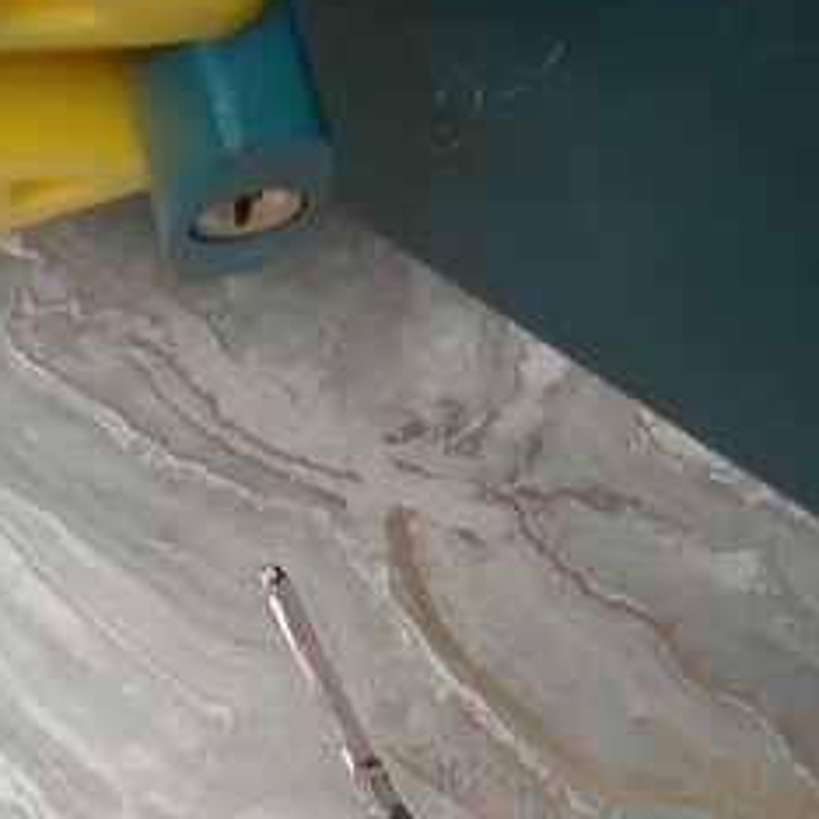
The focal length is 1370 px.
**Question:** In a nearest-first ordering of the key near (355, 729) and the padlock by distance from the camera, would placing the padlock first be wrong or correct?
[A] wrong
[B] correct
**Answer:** [B] correct

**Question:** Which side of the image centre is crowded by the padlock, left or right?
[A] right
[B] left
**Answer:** [B] left

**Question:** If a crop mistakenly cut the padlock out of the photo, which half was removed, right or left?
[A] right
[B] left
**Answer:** [B] left

